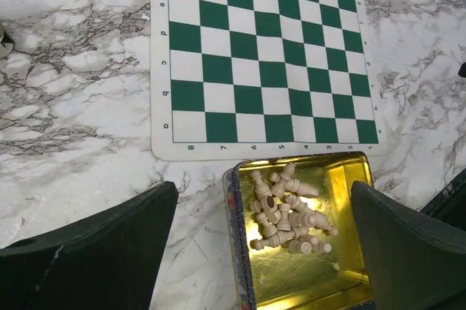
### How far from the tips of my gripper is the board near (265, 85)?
10.0 inches

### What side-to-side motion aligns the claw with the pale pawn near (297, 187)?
right 1.3 inches

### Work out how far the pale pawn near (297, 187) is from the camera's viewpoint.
13.8 inches

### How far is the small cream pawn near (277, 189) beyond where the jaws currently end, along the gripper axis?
4.1 inches

